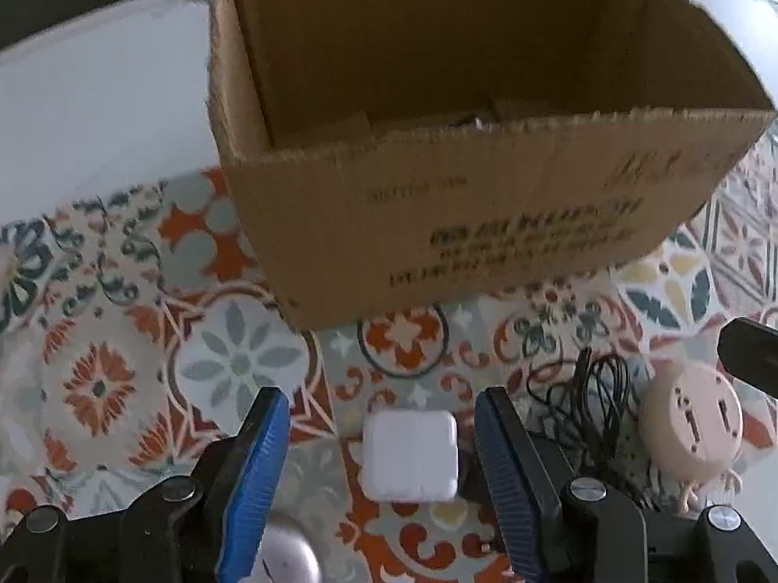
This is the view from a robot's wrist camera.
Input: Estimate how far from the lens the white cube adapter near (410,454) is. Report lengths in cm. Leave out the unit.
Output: 20.8
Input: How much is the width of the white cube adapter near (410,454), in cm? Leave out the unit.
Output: 4.5
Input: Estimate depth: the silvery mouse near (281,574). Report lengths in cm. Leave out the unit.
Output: 18.3
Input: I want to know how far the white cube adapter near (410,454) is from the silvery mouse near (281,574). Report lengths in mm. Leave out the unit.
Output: 83
